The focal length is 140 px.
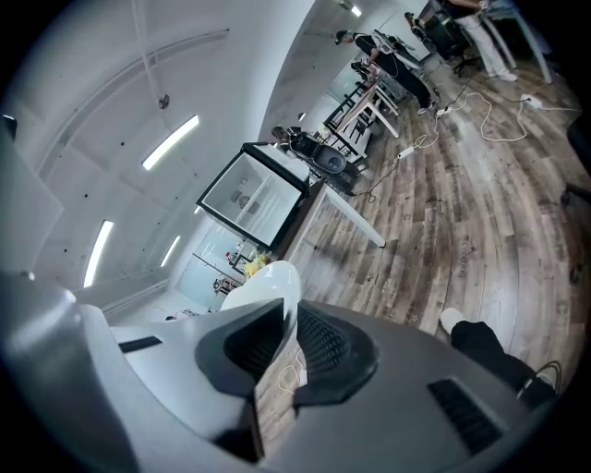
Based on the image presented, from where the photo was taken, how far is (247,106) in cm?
230.8

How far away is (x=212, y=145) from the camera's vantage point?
2633 millimetres

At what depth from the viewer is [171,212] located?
118.49 inches

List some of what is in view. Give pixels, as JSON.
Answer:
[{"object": "plate", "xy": [267, 283]}]

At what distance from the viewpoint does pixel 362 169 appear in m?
2.174

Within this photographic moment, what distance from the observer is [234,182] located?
0.856 metres

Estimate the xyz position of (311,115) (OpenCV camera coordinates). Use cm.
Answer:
(47.5, -317.7, 311.0)

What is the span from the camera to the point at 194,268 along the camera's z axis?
11.567ft

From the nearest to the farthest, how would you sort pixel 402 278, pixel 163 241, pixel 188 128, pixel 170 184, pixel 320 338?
pixel 320 338 → pixel 402 278 → pixel 188 128 → pixel 170 184 → pixel 163 241

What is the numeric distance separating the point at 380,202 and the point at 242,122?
3343 millimetres

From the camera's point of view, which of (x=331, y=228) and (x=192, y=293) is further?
(x=192, y=293)

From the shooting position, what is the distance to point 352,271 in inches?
48.05

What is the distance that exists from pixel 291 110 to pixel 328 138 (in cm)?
175.0

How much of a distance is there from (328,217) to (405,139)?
1697mm

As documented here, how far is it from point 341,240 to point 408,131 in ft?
6.532

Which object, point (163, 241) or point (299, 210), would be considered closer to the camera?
point (299, 210)

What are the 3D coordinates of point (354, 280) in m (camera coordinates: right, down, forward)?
(0.529, 0.415, 1.142)

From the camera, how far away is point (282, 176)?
79.7cm
